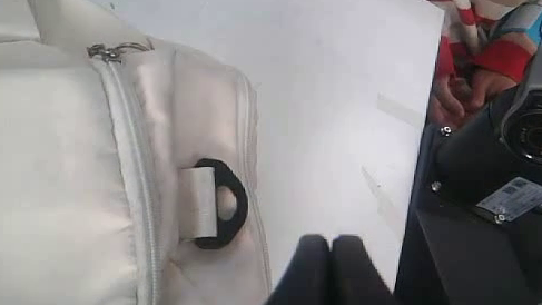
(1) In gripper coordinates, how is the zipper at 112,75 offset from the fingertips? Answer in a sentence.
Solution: Reaching the zipper at 112,75 means the fingers travel 9.3 cm left, 1.0 cm up and 13.1 cm forward.
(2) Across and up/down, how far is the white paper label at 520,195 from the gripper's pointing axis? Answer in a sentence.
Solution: The sideways and vertical offset from the gripper's axis to the white paper label at 520,195 is 17.0 cm right and 15.0 cm down.
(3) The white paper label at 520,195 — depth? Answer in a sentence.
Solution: The white paper label at 520,195 appears at a camera distance of 47.8 cm.
